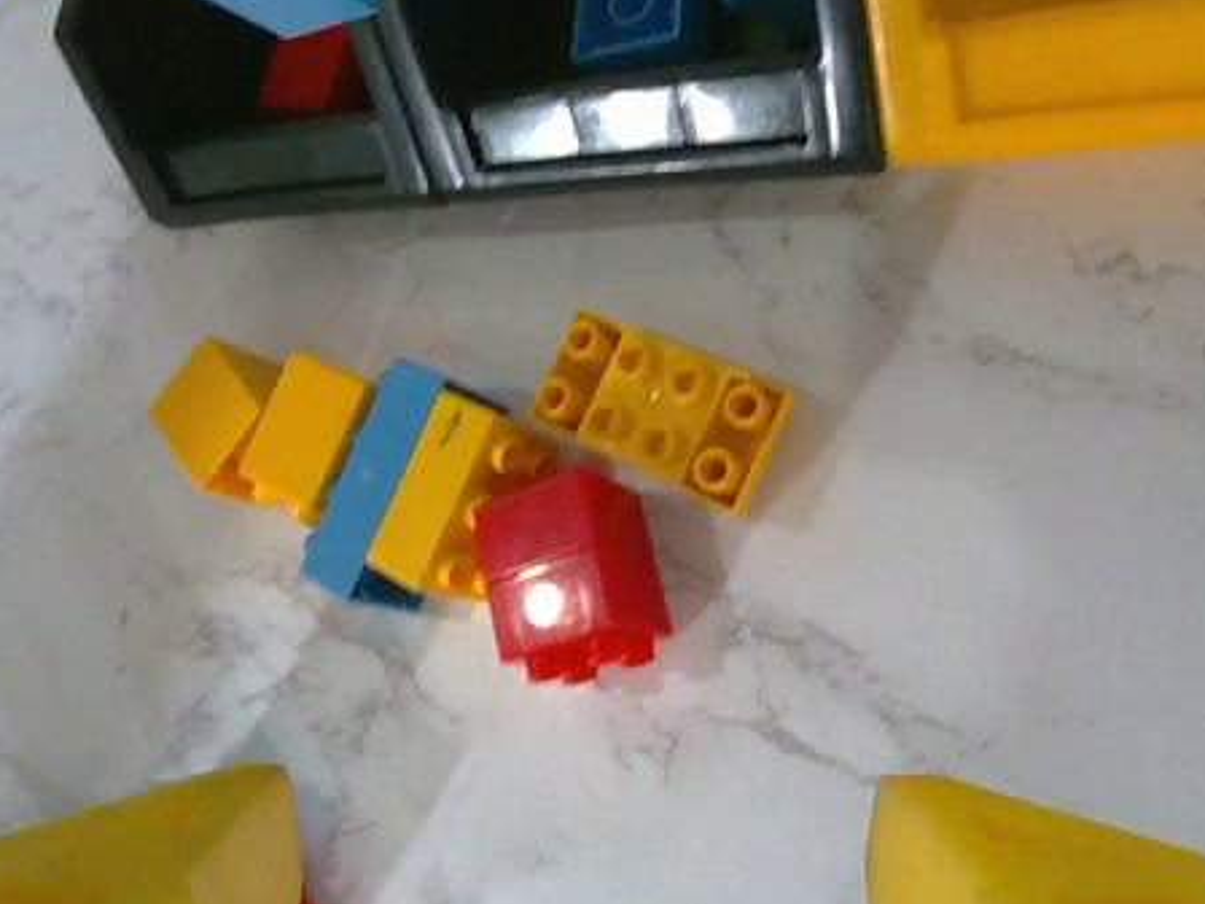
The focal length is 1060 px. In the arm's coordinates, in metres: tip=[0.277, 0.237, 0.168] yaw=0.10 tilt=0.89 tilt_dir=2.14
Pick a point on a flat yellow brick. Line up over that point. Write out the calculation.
Flat yellow brick: pixel (665, 404)
Where the gripper would land: (943, 805)
Offset right in the image ≈ -0.051 m
Offset up in the image ≈ 0.090 m
Image right, in the arm's axes = (cos(yaw), sin(yaw)) = (cos(0.10), sin(0.10)) = (0.995, 0.100)
Image up, in the arm's axes = (-sin(yaw), cos(yaw)) = (-0.100, 0.995)
Move = offset right × image right + offset up × image up = -0.051 × (0.995, 0.100) + 0.090 × (-0.100, 0.995) = (-0.060, 0.084) m
Goal = tip + move = (0.277, 0.237) + (-0.060, 0.084) = (0.217, 0.321) m
Distance to move = √((-0.060)² + 0.084²) = 0.103 m
Lined up before moving (within 0.02 m)? 0.103 ≥ 0.02, so no
